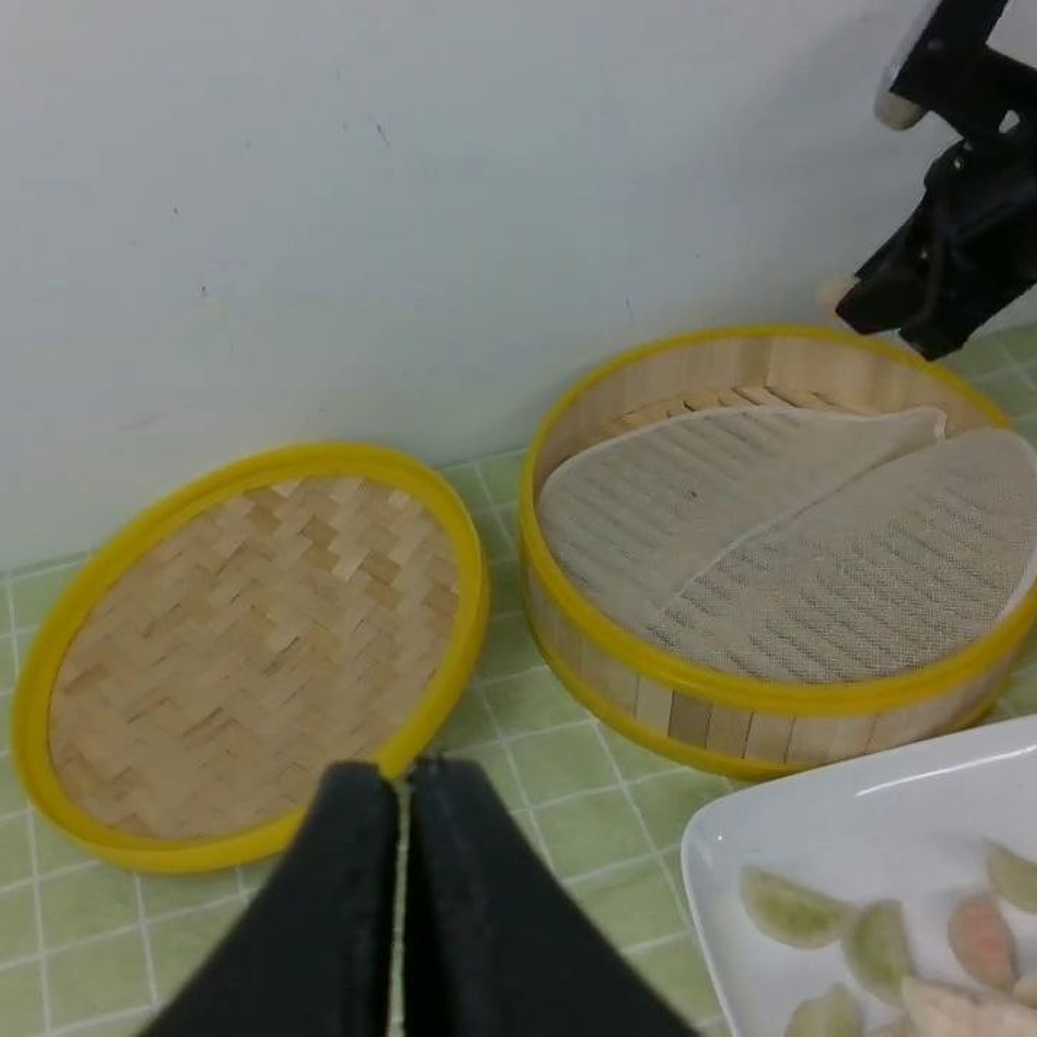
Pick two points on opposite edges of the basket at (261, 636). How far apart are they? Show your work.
Real size ≈ 25.3 cm
Edge pixels: (32, 797), (468, 514)
Size in pixels = √((468 − 32)² + (797 − 514)²) = 520 px
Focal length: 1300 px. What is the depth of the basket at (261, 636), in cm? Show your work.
Distance from the camera = focal length × real size / size in pixels = 1300 × 25.3 / 520 = 63.2 cm
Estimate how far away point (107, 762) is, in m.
0.655
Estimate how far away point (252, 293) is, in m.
0.670
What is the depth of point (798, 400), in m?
0.743
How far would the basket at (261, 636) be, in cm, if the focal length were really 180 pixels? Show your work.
Distance from the camera = focal length × real size / size in pixels = 180 × 25.3 / 520 = 8.8 cm
